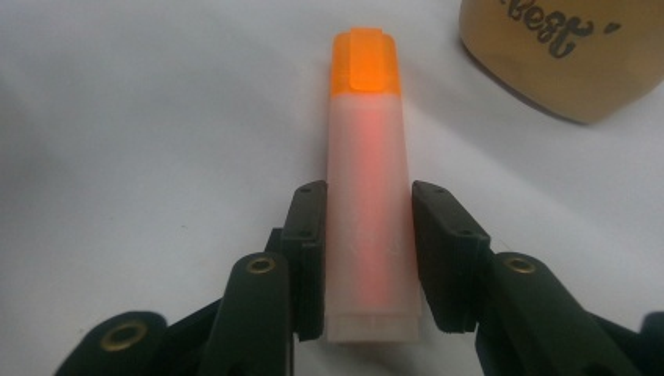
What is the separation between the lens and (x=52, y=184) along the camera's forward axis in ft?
0.397

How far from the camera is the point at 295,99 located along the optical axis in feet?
0.465

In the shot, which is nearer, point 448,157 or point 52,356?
point 52,356

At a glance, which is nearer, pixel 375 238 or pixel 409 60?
pixel 375 238

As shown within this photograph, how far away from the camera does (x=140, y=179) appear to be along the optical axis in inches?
4.81

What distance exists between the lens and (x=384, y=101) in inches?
3.95

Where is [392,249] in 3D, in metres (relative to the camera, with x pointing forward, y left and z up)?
(0.080, -0.014, -0.015)

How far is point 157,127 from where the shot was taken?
0.439 ft

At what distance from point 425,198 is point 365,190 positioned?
1.5 cm

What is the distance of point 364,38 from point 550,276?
3.70 inches

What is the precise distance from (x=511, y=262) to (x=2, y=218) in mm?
154

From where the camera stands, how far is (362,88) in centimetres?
10.3

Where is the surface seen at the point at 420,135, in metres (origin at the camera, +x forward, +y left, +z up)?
(0.132, -0.034, 0.020)

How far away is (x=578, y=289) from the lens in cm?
10.3

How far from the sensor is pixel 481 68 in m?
0.151

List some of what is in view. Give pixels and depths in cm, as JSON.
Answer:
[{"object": "orange highlighter", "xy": [367, 155], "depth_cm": 9.2}]

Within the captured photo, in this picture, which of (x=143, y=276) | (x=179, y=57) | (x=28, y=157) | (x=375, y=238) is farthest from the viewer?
(x=179, y=57)

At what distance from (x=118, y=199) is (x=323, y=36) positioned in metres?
0.113
